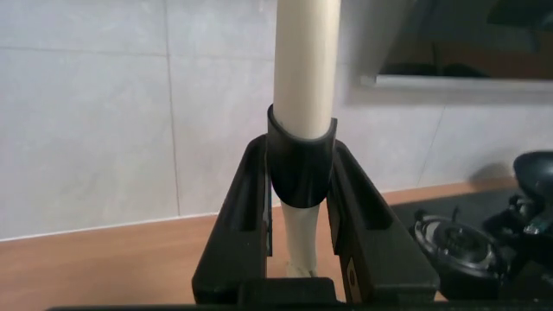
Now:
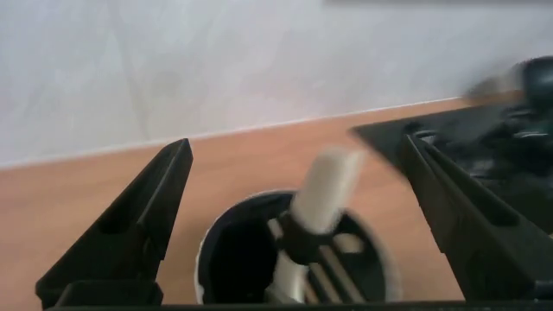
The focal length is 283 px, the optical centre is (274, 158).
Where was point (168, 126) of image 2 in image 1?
[196, 204]
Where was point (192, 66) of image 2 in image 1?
[222, 155]
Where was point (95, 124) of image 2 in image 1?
[133, 202]
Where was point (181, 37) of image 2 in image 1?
[217, 132]
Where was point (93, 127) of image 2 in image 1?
[131, 204]
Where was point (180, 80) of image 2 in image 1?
[211, 166]
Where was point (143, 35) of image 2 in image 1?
[186, 131]
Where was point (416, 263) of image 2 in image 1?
out of view
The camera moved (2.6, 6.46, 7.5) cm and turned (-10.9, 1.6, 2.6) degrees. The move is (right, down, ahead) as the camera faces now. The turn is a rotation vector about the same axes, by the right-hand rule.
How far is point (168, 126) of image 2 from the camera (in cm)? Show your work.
In image 1: (196, 204)
Lens distortion: small
Corrected for the turn = (196, 204) rotated by (10.9, -1.6, -2.6) degrees = (189, 154)
Shift in y = 154 - 126 = 28 px
Pixels from centre = 154 - 158 = -4 px
Depth = (focal length * move down - pixels from centre * move ahead) / shift = (283 * 6.46 - (-4) * 7.5) / 28 = (1828.18 - (-30)) / 28 = 1858.18 / 28 = 66.4 cm
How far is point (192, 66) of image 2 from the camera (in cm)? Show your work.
In image 1: (222, 155)
Lens distortion: small
Corrected for the turn = (222, 155) rotated by (10.9, -1.6, -2.6) degrees = (211, 103)
Shift in y = 103 - 66 = 37 px
Pixels from centre = 103 - 158 = -55 px
Depth = (focal length * move down - pixels from centre * move ahead) / shift = (283 * 6.46 - (-55) * 7.5) / 37 = (1828.18 - (-412.5)) / 37 = 2240.68 / 37 = 60.6 cm
